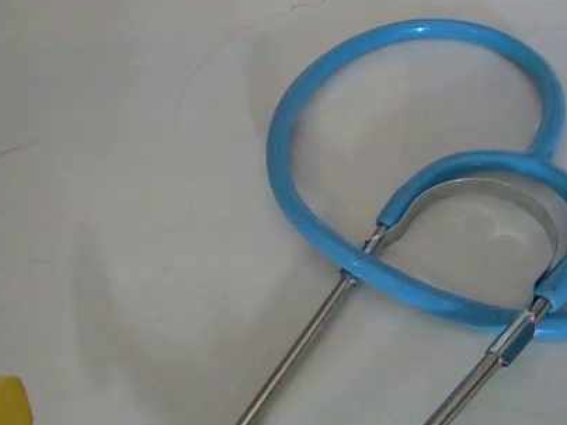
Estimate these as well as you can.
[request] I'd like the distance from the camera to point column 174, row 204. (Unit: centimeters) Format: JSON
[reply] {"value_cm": 21.7}
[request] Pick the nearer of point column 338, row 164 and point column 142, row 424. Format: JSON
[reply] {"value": "point column 142, row 424"}
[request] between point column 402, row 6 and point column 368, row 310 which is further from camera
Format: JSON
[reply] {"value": "point column 402, row 6"}
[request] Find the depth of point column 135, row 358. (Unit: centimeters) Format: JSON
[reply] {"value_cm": 17.8}
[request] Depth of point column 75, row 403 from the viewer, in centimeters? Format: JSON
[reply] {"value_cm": 17.1}
